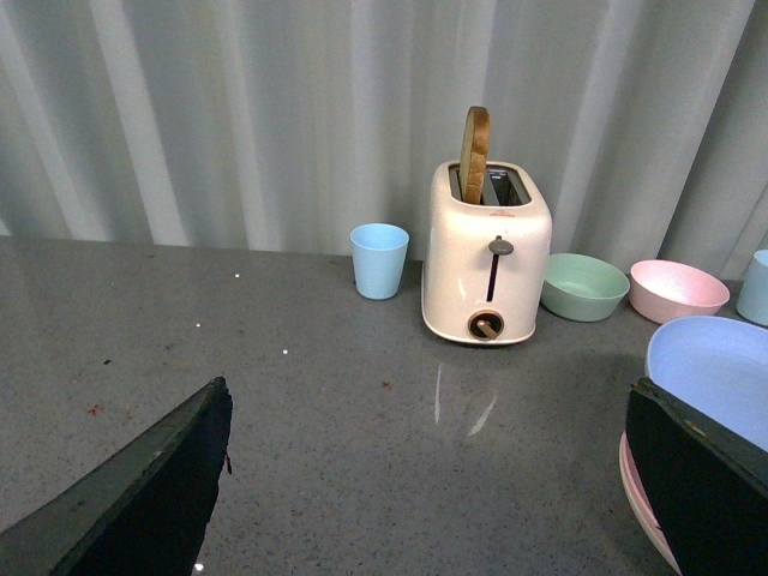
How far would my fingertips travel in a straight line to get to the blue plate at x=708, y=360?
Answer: 16.1 in
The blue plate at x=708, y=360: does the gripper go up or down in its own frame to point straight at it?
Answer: down
